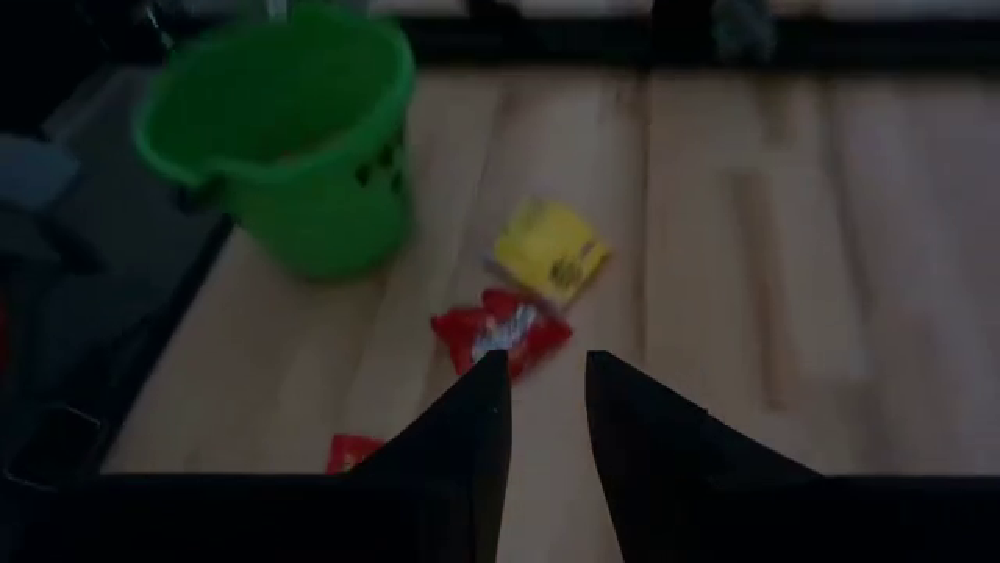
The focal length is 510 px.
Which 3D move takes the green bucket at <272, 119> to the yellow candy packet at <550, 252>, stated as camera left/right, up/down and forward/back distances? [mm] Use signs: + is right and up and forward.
[+202, -98, -12]
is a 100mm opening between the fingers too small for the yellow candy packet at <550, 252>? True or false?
false
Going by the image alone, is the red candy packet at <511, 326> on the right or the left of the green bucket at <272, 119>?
right
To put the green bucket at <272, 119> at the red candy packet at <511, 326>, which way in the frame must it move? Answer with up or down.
down
